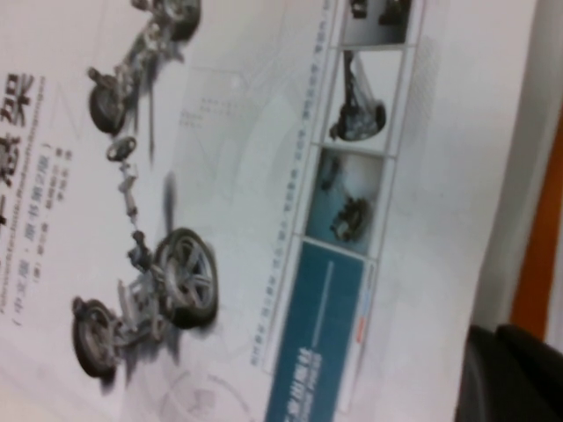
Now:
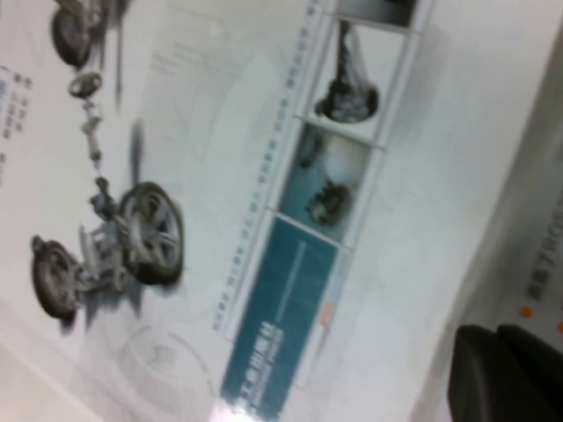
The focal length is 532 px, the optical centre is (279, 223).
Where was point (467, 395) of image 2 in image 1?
on the gripper
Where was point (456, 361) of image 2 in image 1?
on the gripper
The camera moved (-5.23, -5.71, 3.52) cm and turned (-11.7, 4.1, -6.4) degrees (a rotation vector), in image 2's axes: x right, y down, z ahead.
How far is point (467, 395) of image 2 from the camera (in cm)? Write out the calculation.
Match in image 1: it moves with the camera, so can't triangulate
Depth by eye ≈ 10.5 cm
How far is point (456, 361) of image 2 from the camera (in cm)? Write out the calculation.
Match in image 1: it moves with the camera, so can't triangulate
Depth by eye ≈ 11.7 cm
